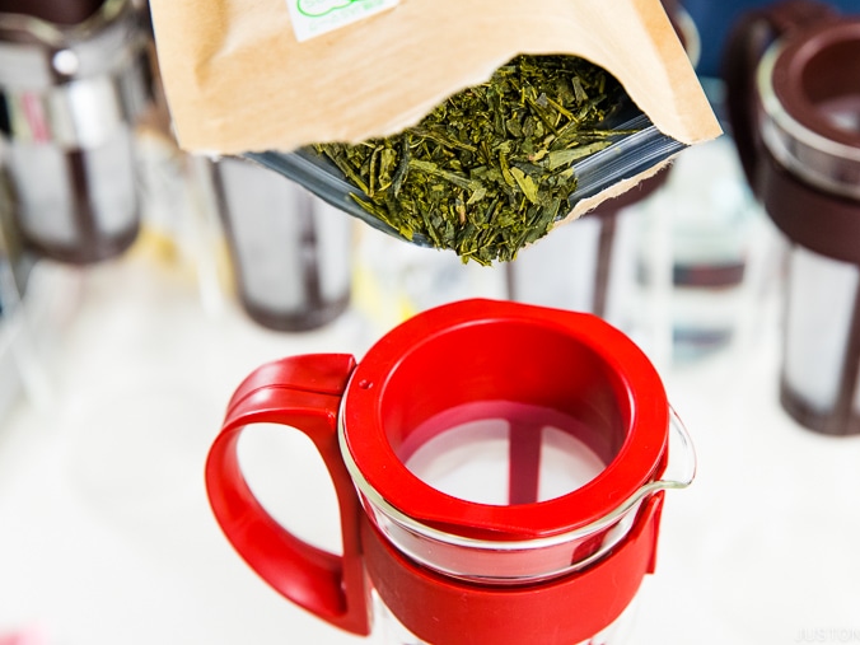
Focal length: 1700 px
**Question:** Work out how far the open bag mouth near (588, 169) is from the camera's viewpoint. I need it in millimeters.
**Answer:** Depth: 447mm.

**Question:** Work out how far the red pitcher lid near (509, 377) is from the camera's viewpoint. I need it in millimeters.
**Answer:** Depth: 482mm.

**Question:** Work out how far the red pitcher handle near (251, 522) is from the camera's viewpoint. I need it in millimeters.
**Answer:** Depth: 472mm.

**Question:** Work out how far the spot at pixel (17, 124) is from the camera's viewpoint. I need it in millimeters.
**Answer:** Depth: 615mm.

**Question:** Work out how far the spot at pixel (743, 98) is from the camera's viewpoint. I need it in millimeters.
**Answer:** Depth: 628mm.

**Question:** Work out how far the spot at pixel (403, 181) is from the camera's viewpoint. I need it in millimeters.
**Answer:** Depth: 442mm.

